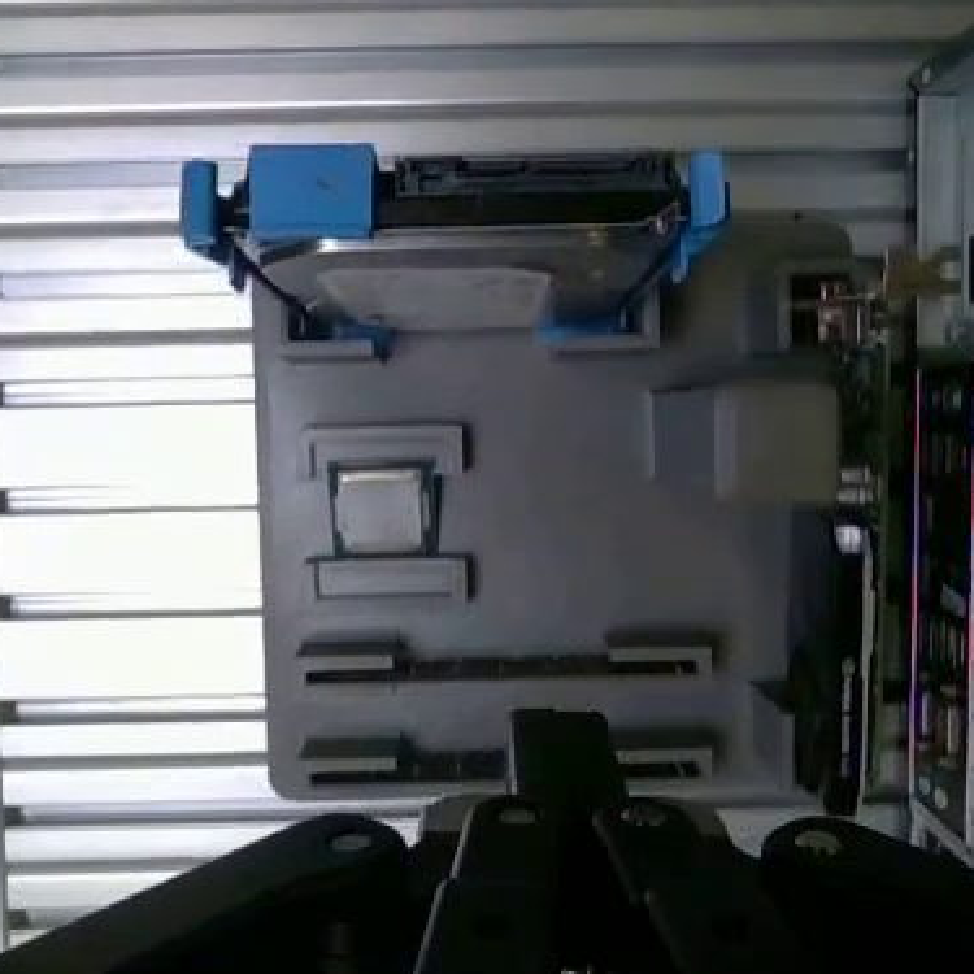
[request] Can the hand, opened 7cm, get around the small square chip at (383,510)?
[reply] yes
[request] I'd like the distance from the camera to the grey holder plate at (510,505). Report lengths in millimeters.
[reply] 370
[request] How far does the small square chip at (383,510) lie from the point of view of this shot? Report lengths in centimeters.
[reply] 36.1
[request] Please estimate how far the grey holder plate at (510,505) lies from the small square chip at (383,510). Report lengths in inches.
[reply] 1.8
